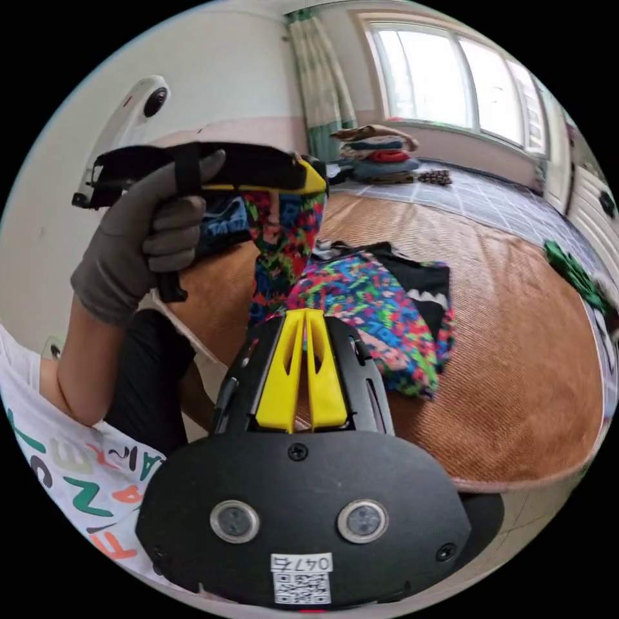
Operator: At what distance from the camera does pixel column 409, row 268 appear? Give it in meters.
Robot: It's roughly 0.293 m from the lens.
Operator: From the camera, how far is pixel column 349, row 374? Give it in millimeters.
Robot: 76 mm, roughly.
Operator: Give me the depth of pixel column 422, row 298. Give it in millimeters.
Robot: It's 242 mm away.
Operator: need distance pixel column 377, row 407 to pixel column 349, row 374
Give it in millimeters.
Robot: The distance is about 19 mm.
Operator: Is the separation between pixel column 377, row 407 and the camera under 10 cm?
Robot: Yes.
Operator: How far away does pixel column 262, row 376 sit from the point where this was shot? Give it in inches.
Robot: Roughly 2.9 in from the viewpoint.
